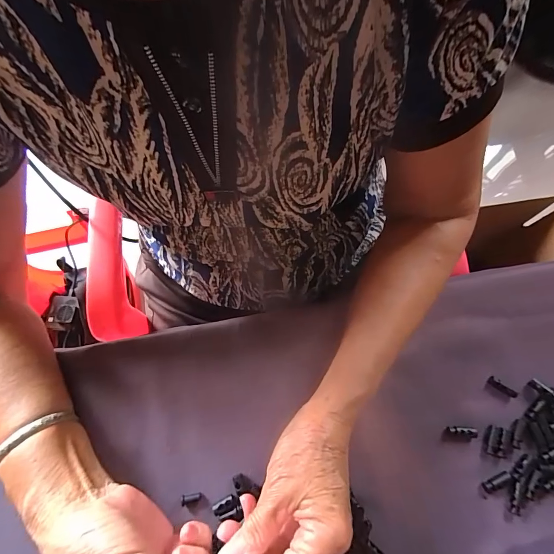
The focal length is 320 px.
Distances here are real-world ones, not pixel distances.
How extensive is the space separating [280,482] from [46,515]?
0.497ft

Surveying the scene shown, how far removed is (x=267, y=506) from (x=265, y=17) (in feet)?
0.95

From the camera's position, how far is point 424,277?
0.29 m

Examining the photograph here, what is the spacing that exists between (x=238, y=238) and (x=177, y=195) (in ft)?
0.23

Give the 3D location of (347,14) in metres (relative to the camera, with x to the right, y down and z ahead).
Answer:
(0.036, -0.134, 0.163)

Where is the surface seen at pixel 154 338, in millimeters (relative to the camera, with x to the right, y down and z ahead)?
(-119, 60, 311)

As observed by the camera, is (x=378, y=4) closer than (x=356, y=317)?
Yes

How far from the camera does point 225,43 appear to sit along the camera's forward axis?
0.17 metres

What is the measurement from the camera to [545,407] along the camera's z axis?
297 mm

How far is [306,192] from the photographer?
25.0 cm

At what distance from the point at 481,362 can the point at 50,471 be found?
37.1cm

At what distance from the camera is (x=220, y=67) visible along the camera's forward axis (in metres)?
0.18

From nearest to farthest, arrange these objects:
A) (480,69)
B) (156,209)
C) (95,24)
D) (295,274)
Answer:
(95,24) < (480,69) < (156,209) < (295,274)

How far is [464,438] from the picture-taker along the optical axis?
0.29 m

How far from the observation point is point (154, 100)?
19.4 centimetres

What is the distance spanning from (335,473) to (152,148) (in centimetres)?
25.2

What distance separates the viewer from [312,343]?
316 mm

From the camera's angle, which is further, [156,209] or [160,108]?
[156,209]

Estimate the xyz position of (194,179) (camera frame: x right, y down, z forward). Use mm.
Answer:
(-62, -74, 242)

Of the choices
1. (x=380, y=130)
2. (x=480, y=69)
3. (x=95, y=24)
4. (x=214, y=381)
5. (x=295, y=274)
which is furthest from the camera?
(x=295, y=274)

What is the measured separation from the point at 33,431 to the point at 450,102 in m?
0.37

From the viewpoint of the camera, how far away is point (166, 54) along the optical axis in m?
0.17
